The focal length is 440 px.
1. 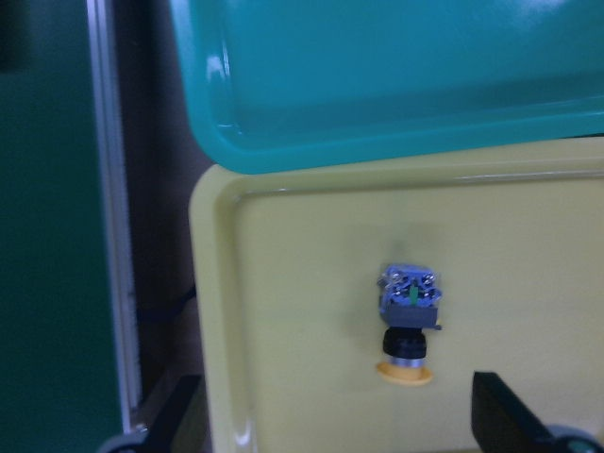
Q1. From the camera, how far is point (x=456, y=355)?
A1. Somewhere near 30.4 cm.

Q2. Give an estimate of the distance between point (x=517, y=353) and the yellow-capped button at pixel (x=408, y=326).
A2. Looks like 9.2 cm.

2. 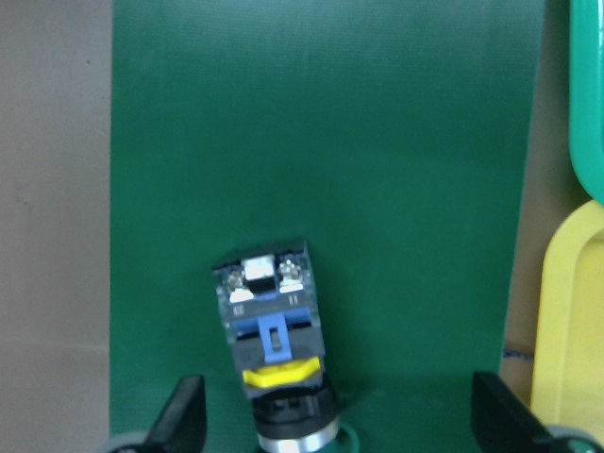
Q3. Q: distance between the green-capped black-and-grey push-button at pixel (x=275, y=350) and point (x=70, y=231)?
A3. Around 15.9 cm.

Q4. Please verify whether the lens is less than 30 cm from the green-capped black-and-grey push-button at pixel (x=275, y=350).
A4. Yes

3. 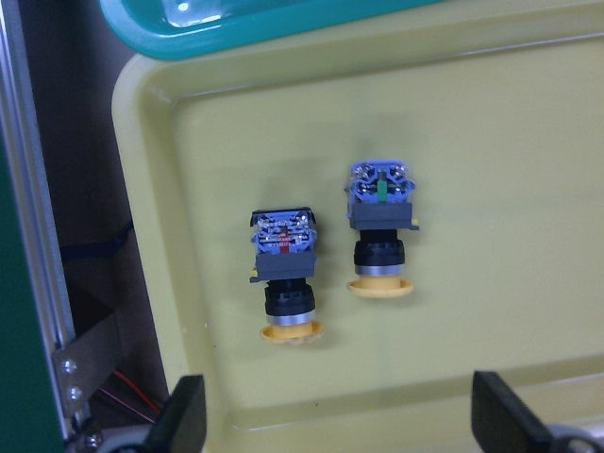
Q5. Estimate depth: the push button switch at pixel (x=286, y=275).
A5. Close to 24.2 cm.

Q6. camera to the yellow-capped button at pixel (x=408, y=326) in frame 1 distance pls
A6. Close to 27.6 cm.

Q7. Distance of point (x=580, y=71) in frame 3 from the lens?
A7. Estimated at 26.0 cm.

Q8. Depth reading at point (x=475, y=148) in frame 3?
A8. I'd estimate 26.5 cm.

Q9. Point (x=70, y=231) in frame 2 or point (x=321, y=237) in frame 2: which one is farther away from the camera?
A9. It's point (x=70, y=231) in frame 2.

